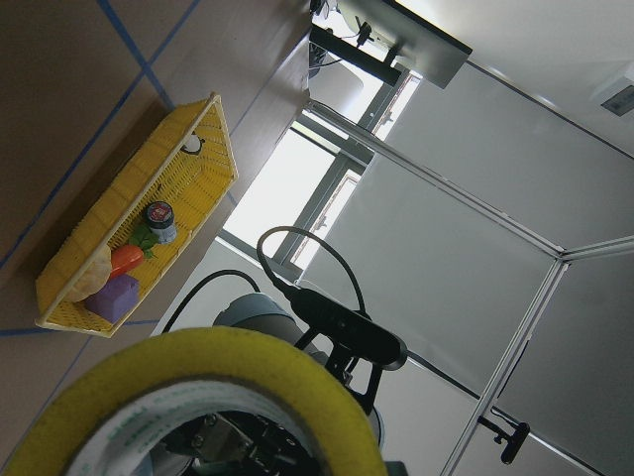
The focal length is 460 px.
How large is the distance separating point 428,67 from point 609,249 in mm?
651

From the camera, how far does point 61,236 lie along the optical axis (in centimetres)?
62.1

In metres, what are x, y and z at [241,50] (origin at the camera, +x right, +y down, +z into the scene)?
(-0.131, -0.327, 0.793)

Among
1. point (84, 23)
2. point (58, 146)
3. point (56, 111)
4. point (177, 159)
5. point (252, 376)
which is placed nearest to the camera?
point (252, 376)

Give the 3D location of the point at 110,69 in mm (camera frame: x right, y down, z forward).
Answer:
(-235, -193, 521)

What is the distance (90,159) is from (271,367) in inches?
22.51

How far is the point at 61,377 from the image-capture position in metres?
0.897

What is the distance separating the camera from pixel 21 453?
3.91 inches

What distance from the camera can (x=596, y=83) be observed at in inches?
94.92

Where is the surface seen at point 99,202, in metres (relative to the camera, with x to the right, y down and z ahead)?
(-0.303, -0.052, 0.641)

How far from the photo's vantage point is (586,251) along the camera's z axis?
1253 millimetres

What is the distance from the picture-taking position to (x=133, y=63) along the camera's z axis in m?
0.551

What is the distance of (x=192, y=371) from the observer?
102 millimetres

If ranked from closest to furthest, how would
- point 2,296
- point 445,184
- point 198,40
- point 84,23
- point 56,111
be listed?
point 84,23
point 56,111
point 2,296
point 198,40
point 445,184

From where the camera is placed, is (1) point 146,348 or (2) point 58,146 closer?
(1) point 146,348

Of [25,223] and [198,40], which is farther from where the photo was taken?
[198,40]

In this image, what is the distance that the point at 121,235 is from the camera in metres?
0.774

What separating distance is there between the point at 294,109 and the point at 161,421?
1.268 metres

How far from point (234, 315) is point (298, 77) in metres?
0.866

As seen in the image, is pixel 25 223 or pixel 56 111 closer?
pixel 56 111

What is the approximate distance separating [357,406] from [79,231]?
62.1 cm

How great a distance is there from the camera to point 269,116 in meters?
1.145

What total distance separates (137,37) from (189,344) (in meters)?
0.529
